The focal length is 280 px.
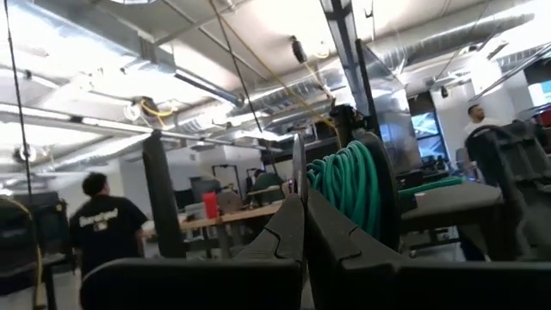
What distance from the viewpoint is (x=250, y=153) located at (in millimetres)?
5479

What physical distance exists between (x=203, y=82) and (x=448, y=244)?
3.91m

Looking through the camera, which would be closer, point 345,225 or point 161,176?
point 345,225

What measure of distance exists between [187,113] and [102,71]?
6.156 ft

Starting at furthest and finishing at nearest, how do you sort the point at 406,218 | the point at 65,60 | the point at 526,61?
1. the point at 526,61
2. the point at 65,60
3. the point at 406,218

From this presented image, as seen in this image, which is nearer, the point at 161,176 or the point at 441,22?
the point at 161,176

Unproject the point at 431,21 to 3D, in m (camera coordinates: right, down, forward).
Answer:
(2.229, -1.966, 3.997)

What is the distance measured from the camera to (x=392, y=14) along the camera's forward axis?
3737 millimetres

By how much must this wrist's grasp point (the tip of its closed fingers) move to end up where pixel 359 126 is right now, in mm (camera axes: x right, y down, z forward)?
(296, -138, 936)

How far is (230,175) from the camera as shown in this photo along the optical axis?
504.7 centimetres

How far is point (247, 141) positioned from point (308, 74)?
6.013ft

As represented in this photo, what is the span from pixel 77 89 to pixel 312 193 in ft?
13.79

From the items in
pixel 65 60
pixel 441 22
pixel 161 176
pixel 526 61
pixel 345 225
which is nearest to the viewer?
pixel 345 225

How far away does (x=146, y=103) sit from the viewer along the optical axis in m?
4.48

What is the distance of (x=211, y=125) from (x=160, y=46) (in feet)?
6.72

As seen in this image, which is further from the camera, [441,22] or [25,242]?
[441,22]

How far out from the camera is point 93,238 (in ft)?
6.12

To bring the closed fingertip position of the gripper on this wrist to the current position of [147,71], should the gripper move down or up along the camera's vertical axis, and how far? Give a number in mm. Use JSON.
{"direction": "up", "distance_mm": 1057}

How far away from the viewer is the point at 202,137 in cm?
537.8

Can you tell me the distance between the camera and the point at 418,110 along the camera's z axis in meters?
5.11

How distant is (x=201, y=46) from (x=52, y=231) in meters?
2.79

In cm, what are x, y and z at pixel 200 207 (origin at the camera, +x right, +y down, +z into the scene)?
(-75.2, 47.8, 269.9)

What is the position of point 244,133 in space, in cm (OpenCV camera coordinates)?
(-67.1, -49.1, 555.5)

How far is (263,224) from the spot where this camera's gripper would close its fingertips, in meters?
2.73

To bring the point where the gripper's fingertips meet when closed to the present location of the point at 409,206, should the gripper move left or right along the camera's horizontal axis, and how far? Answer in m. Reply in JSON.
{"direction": "right", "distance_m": 0.393}

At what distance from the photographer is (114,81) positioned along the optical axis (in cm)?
360.0

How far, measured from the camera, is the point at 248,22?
3.44 m
